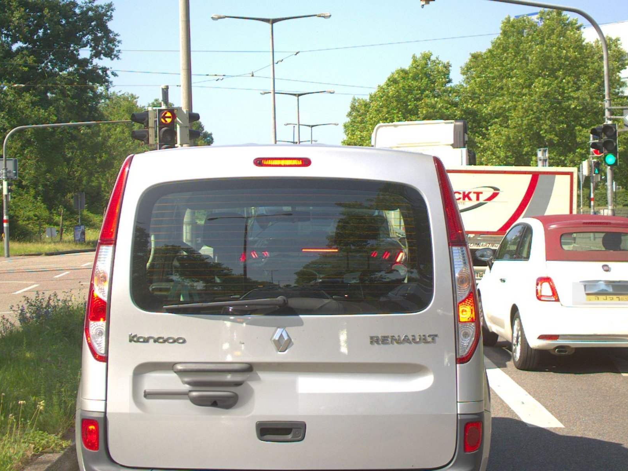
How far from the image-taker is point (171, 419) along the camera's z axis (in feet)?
18.1

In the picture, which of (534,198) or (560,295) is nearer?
(560,295)

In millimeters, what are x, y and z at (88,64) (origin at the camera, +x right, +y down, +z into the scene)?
(-13027, -9813, 77511)

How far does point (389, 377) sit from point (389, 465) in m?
0.35

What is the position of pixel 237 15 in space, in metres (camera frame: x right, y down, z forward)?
(-3.39, -9.71, 59.68)

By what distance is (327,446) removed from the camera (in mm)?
5304

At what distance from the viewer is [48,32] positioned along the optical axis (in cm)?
7398

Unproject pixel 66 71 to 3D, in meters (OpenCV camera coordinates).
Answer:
(-14.27, -9.39, 77.54)

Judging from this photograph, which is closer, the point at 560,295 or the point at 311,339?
the point at 311,339

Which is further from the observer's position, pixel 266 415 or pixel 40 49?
pixel 40 49

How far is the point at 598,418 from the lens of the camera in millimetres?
10059

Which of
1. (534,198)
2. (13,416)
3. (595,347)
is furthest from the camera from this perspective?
(534,198)

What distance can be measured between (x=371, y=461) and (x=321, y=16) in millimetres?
55583

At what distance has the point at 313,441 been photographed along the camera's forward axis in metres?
5.22

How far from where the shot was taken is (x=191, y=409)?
5.44 metres

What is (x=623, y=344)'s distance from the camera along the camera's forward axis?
12.2 meters

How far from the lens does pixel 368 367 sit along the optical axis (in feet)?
17.5

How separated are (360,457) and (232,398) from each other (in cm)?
56

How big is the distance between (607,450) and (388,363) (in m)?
3.70

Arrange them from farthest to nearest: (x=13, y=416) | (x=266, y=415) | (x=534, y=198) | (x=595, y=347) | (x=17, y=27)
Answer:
(x=17, y=27) > (x=534, y=198) > (x=595, y=347) > (x=13, y=416) > (x=266, y=415)

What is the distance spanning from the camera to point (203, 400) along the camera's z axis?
552 centimetres

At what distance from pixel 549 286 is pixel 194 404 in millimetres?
7488

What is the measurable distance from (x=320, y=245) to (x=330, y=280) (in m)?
0.16
